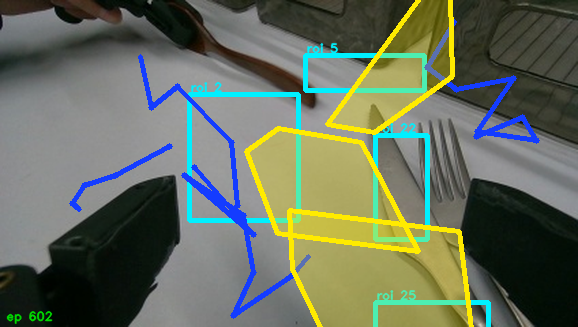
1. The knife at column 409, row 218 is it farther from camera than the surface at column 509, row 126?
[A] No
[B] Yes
[A] No
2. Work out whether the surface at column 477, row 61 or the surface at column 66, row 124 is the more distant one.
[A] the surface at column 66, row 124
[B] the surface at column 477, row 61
[A] the surface at column 66, row 124
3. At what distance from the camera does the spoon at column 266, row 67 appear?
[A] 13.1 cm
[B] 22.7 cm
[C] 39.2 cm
[B] 22.7 cm
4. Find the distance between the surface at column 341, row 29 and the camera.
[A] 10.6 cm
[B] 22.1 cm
[B] 22.1 cm
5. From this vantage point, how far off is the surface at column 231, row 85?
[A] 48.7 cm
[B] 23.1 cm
[B] 23.1 cm
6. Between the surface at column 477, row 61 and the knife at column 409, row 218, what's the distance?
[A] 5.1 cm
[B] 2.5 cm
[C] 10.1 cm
[C] 10.1 cm
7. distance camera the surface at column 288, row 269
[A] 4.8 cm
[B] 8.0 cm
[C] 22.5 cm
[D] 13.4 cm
[D] 13.4 cm
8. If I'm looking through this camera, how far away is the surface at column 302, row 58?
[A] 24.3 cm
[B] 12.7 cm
[A] 24.3 cm
